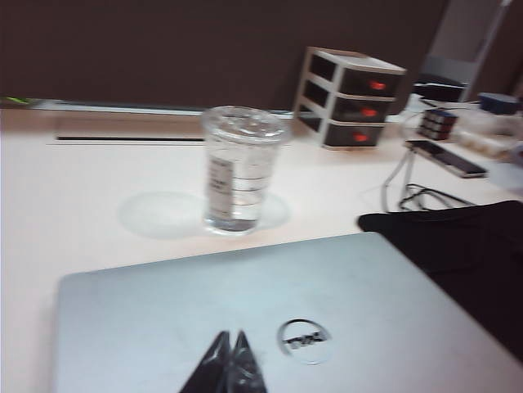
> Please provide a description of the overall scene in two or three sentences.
The photo shows a pale tabletop with various items resting on it, set against a dark background. Dark gripper tips appear at the bottom edge, in front of a flat silver surface bearing a round logo. Further back, several smaller objects and some cables are spread across the table.
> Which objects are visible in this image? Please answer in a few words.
Closed laptop, clear cup, small drawer unit, puzzle cube, phone, cables, black cloth-like item.
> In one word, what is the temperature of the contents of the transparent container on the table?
Unknown
> Give the distance from the end effector fingertips to the cup seen at (x=239, y=171). I need it in mm. Leave out the unit.
277
> Forward gap along the gripper's pointing direction between gripper tips and the laptop seen at (x=163, y=319)? I need it in mm. Leave out the unit.
125
> Need the left-right offset of the laptop seen at (x=163, y=319) wrt the fingertips. I need it in mm. Leave out the unit. Positive means right.
-67
